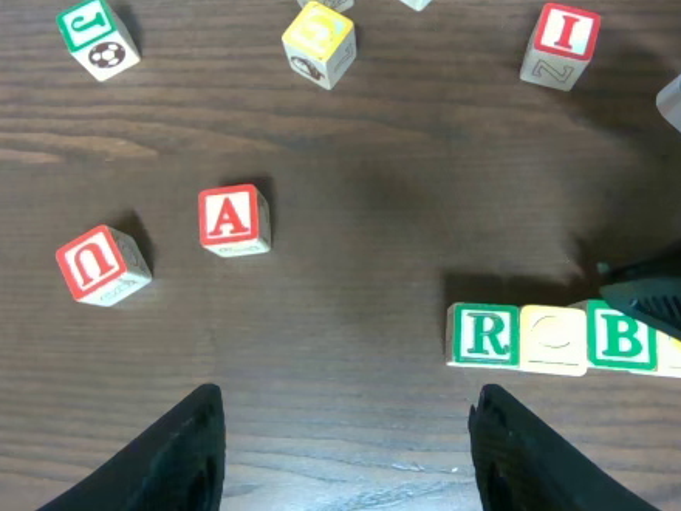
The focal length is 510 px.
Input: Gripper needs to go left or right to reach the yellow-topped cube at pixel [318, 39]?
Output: left
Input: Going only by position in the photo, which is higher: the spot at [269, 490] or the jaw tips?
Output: the jaw tips
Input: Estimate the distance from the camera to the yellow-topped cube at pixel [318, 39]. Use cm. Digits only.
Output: 27.4
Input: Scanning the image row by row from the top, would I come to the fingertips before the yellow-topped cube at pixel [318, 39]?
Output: no
